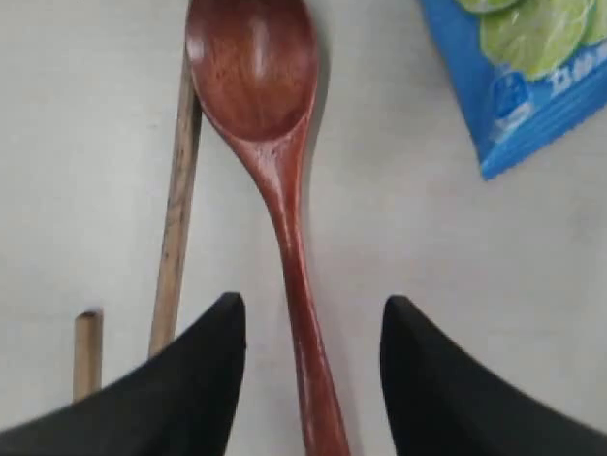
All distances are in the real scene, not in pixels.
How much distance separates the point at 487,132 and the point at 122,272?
12.3 cm

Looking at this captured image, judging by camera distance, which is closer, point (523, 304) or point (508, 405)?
point (508, 405)

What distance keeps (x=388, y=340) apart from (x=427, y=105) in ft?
0.26

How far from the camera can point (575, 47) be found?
0.385 ft

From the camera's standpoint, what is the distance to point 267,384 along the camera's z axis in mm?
166

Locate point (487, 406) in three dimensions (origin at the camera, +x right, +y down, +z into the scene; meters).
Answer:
(0.027, 0.026, 0.072)

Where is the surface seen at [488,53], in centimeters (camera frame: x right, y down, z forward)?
(4.9, -4.6, 12.6)

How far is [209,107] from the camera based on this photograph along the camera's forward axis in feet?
0.48

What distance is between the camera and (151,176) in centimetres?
15.8

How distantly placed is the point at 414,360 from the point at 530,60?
0.08 m

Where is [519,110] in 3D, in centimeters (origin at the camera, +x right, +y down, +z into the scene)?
(5.8, -3.2, 12.8)

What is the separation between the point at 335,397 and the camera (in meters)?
0.16

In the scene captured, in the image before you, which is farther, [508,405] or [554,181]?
[554,181]

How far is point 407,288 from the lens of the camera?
6.37 inches

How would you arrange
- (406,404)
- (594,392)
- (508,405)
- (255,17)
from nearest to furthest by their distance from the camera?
1. (508,405)
2. (406,404)
3. (255,17)
4. (594,392)

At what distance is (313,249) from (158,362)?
84 mm

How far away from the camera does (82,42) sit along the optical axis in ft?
0.50

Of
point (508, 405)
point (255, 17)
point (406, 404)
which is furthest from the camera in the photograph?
point (255, 17)

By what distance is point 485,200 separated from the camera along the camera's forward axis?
157 millimetres

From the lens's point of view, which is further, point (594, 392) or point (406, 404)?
point (594, 392)

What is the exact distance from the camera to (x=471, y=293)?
16.2cm

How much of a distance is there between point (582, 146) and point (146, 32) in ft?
0.47

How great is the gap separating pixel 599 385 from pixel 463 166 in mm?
88
